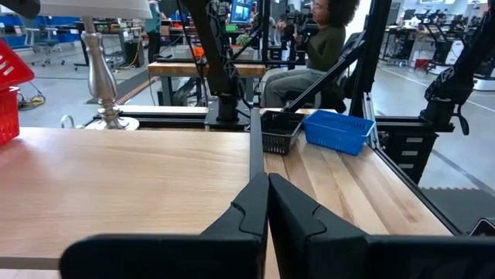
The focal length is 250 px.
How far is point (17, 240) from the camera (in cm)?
16.8
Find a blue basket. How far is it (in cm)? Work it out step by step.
Position in the image: (337, 132)
Endpoints: (304, 121), (365, 138)
Apparent size = √((365 - 304)² + (138 - 121)²) = 63 px
Real size ≈ 15.0 cm
Distance from the camera = focal length · real size / apparent size = 250 · 15.0 / 63 = 59.5 cm
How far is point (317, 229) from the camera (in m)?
0.06
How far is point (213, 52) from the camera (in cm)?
60.0
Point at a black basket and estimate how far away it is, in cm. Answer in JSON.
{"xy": [281, 123], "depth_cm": 69.9}
